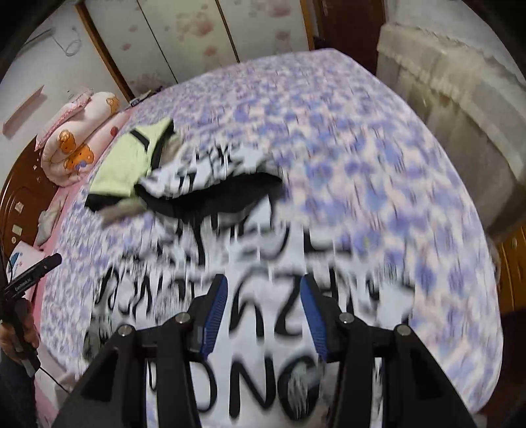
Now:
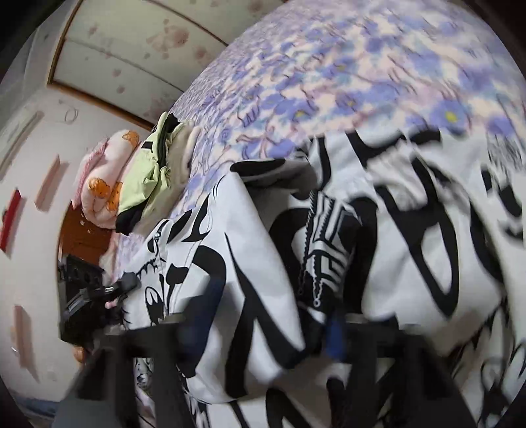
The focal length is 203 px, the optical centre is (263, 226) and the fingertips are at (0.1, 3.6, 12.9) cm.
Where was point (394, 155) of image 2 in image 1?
[323, 256]
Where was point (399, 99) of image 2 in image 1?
[343, 219]
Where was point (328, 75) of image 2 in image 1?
[309, 174]
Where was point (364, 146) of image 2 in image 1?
[310, 244]
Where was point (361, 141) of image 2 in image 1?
[310, 240]
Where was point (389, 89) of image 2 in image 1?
[341, 208]
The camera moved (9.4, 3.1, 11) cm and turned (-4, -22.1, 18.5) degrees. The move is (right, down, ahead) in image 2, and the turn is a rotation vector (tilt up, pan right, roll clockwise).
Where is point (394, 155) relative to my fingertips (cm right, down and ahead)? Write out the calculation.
Same point in image 1: (323, 256)
Lens distortion: too large to triangulate
Depth by eye: about 12.5 cm
Right of the camera: about 10.1 cm
Down from the camera: about -5.5 cm
Offset = (right, down, depth) - fingertips = (10.1, -5.5, 12.5) - (0.1, 3.6, 12.9) = (10.0, -9.1, -0.4) cm
Would the fingertips close on that exact spot? no
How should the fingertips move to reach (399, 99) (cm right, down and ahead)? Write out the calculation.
Same point in image 1: (343, 219)
Lens distortion: too large to triangulate
Depth by eye: about 12.9 cm
Right of the camera: about 12.8 cm
Down from the camera: about -11.9 cm
Offset = (right, down, depth) - fingertips = (12.8, -11.9, 12.9) - (0.1, 3.6, 12.9) = (12.7, -15.5, 0.0) cm
Would the fingertips close on that exact spot? no
